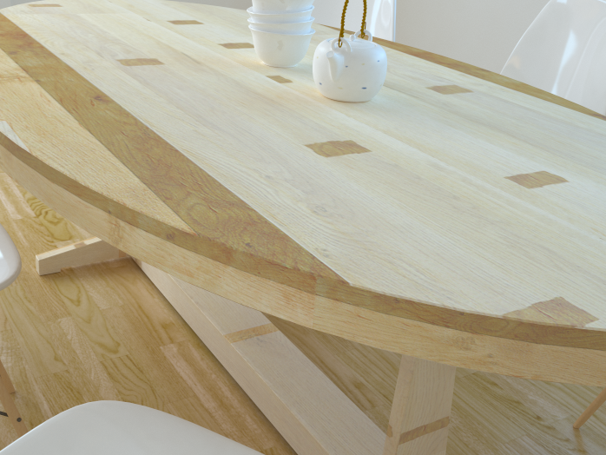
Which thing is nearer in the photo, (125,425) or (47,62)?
(125,425)

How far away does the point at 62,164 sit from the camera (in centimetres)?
106

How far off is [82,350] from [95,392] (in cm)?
18

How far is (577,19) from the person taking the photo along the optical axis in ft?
6.89

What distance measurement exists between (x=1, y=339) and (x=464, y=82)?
129 cm

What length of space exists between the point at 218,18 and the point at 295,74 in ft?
2.29

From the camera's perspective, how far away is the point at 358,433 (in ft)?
5.15

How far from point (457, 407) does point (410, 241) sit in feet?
3.38

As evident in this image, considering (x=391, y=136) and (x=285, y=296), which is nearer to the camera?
(x=285, y=296)

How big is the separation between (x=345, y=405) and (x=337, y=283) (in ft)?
2.95

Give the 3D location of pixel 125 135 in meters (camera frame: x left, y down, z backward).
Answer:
(0.27, -0.14, -1.19)

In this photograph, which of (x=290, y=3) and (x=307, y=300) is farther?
(x=290, y=3)

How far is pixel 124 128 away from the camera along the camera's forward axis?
4.01 ft

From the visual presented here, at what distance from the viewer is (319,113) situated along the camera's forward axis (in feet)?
4.58

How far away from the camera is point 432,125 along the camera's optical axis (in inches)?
54.4

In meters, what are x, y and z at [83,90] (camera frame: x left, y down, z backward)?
(0.40, -0.25, -1.41)

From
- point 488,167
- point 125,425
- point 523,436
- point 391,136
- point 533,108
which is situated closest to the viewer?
point 125,425

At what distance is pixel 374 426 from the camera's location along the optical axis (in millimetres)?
1591

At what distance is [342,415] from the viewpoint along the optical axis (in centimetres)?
162

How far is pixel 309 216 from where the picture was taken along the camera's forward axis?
3.14ft

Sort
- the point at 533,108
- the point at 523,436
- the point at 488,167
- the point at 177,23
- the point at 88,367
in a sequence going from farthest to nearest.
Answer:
the point at 177,23, the point at 88,367, the point at 523,436, the point at 533,108, the point at 488,167

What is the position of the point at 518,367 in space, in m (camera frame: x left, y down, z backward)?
(-0.22, 0.14, -0.78)

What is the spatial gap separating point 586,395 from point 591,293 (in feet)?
3.95
